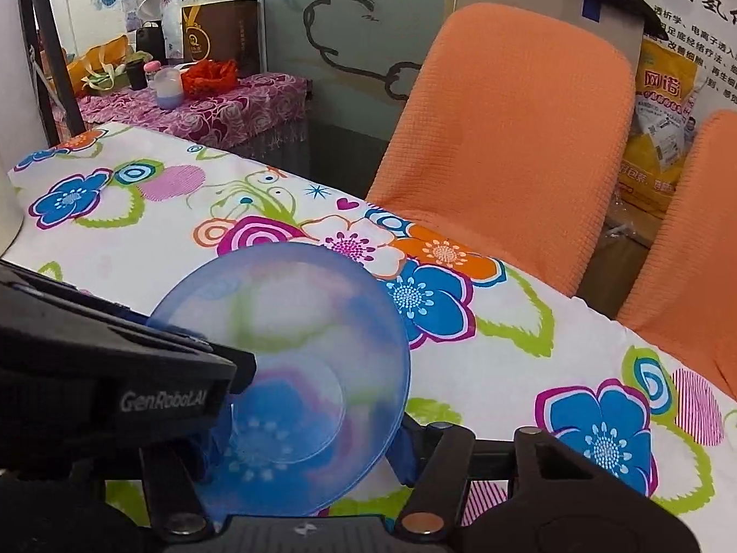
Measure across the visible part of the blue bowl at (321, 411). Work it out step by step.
Real span ≈ 9.2 cm
Edges: (253, 246), (329, 505)
Span in pixels = √((329 - 253)² + (505 - 246)²) = 270 px
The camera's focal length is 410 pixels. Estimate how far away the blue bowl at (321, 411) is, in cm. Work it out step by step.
Distance = focal length · real span / span in pixels = 410 · 9.2 / 270 = 14.0 cm
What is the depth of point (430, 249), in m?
0.251
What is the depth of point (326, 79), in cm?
128.1
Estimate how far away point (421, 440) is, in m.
0.099
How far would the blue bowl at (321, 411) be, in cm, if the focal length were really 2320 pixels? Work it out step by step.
Distance = focal length · real span / span in pixels = 2320 · 9.2 / 270 = 79.1 cm
